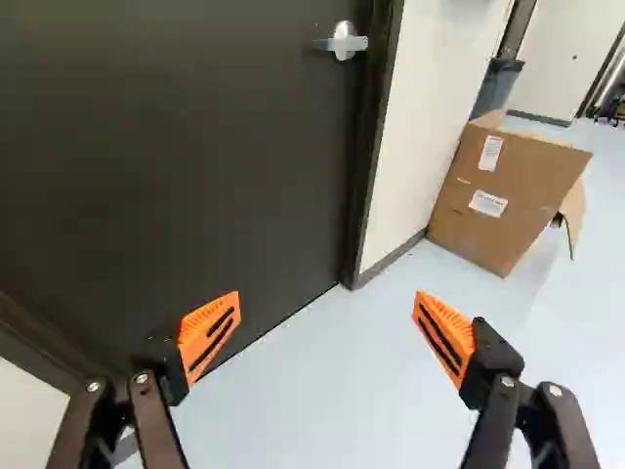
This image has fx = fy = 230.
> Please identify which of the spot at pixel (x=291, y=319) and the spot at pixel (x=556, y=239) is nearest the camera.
Looks like the spot at pixel (x=291, y=319).
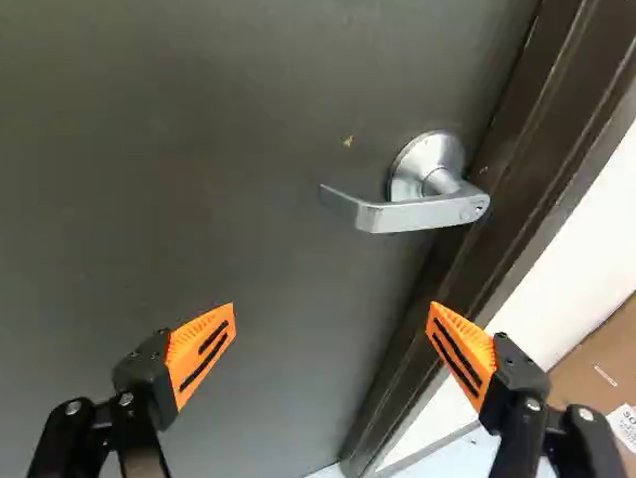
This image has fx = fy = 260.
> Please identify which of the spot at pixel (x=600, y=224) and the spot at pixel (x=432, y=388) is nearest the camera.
Looks like the spot at pixel (x=600, y=224).
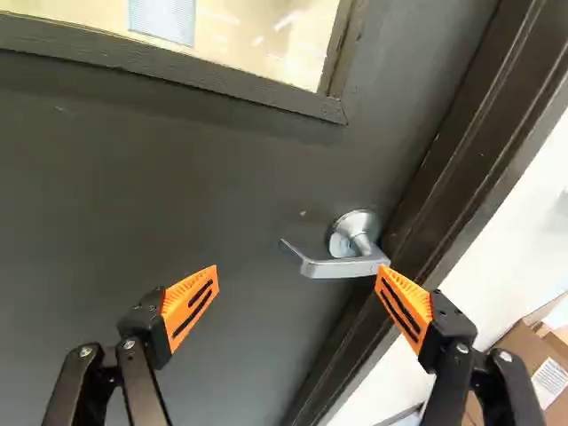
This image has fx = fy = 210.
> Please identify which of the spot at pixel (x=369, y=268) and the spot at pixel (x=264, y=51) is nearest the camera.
Looks like the spot at pixel (x=264, y=51).
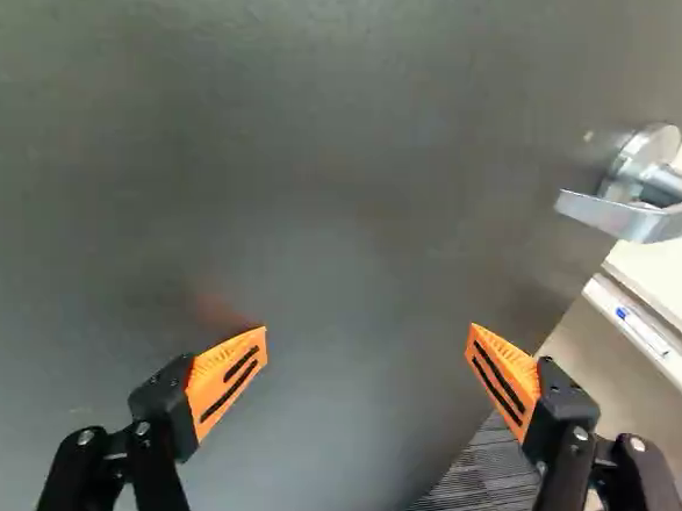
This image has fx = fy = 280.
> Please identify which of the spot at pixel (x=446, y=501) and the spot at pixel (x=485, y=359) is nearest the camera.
Looks like the spot at pixel (x=485, y=359).
